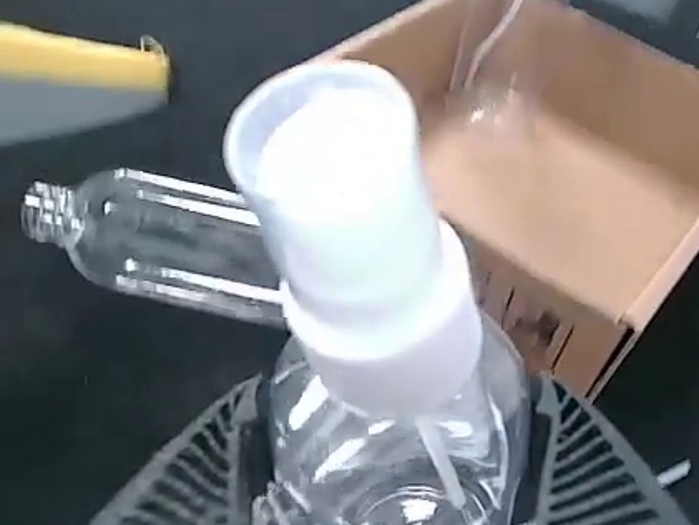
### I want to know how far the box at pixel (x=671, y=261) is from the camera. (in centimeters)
23.3 cm.

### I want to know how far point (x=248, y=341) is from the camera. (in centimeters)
26.2 cm.

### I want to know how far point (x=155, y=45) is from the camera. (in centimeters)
36.2 cm.

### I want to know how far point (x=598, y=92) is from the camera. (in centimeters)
34.8 cm.

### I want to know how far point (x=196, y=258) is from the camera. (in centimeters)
25.4 cm.

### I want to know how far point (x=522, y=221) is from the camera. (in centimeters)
31.2 cm.

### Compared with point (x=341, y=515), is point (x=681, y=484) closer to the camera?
Nope.

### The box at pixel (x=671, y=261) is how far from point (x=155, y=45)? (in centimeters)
25.2 cm.

